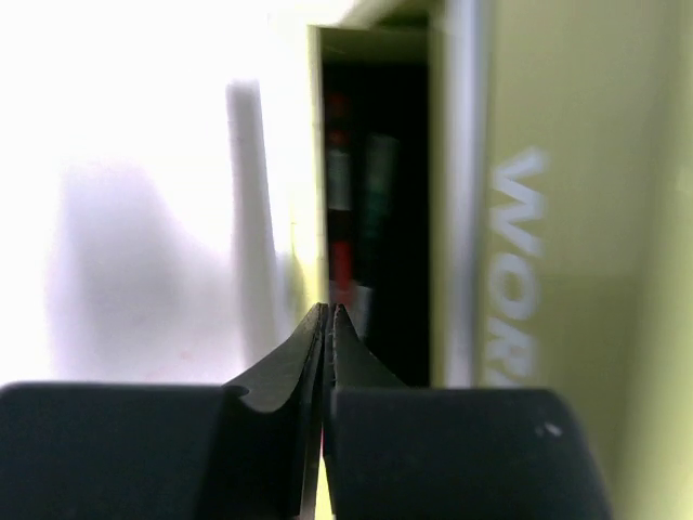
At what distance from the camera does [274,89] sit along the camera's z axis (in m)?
0.16

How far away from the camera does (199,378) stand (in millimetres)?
256

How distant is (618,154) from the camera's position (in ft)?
0.26

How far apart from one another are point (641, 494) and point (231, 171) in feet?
0.72

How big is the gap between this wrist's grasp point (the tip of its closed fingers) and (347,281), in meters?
0.10

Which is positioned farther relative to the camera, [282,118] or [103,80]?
[103,80]

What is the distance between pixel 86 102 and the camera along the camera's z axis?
8.15 inches

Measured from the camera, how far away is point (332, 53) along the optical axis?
0.20m

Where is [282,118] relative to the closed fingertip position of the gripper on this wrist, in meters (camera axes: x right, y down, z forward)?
(-0.018, -0.073, 0.012)

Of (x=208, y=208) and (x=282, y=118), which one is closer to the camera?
(x=282, y=118)

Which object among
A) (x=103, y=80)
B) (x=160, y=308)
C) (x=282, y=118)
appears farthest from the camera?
(x=160, y=308)

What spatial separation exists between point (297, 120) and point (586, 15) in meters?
0.10

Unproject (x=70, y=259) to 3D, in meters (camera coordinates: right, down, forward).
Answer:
(-0.145, -0.004, 0.220)

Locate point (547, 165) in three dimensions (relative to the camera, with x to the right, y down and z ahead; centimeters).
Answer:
(4.6, -2.3, 9.8)

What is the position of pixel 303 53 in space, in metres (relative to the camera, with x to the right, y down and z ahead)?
(-0.016, -0.080, 0.158)

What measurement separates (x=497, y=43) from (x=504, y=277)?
0.06 metres

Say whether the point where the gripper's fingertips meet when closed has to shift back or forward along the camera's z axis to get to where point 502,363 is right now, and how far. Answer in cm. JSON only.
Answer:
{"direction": "back", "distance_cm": 2.8}

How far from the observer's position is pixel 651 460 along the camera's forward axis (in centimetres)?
8.5

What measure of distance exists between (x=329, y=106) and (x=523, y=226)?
0.493 ft

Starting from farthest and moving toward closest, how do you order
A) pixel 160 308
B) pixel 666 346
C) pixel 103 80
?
pixel 160 308
pixel 103 80
pixel 666 346

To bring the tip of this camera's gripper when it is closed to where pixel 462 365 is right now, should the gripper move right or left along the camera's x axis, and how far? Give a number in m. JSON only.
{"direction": "right", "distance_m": 0.046}

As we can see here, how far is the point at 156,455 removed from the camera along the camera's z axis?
0.03 m

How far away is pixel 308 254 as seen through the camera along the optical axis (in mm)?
176

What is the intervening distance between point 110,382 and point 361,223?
0.17m

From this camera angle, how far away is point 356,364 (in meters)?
0.09

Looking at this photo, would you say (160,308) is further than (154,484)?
Yes

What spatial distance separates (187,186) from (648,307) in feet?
0.70
